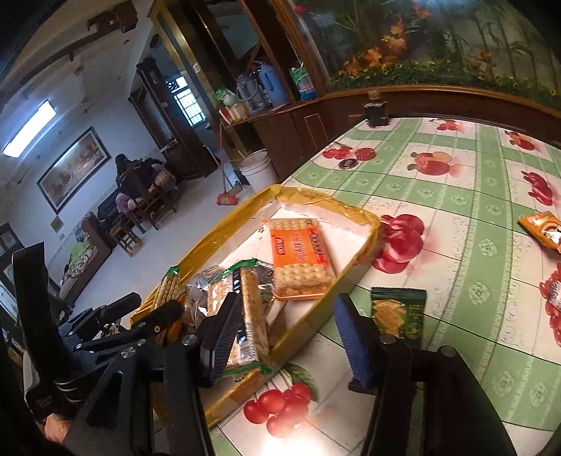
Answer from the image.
### Is the spot at (x=450, y=246) farther from the camera than the spot at (x=308, y=401)?
(A) Yes
(B) No
(A)

### How far off is the spot at (x=208, y=228) from the spot at (x=383, y=298)?
(A) 86.1 centimeters
(B) 210.0 centimeters
(C) 328.0 centimeters
(D) 134.5 centimeters
(B)

### How far into the scene is the spot at (x=162, y=159), counting from the camera?
(A) 620.6 centimeters
(B) 408.7 centimeters
(B)

### How far is the spot at (x=337, y=192) located from the spot at (x=450, y=246)?
(A) 12.0 centimeters
(B) 18.4 centimeters
(B)

